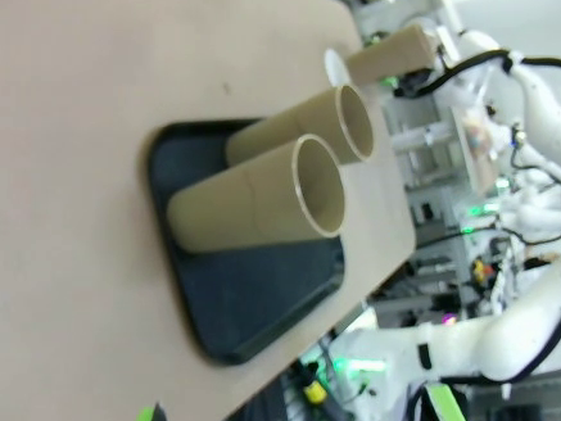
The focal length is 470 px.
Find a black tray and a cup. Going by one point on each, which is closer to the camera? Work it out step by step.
Black tray: at (244, 294), depth ≈ 52.0 cm
Cup: at (284, 197), depth ≈ 35.3 cm
Comparison: 35.3 < 52.0
Answer: cup
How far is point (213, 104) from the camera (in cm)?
53.7
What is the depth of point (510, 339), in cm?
71.8
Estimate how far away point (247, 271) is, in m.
0.530
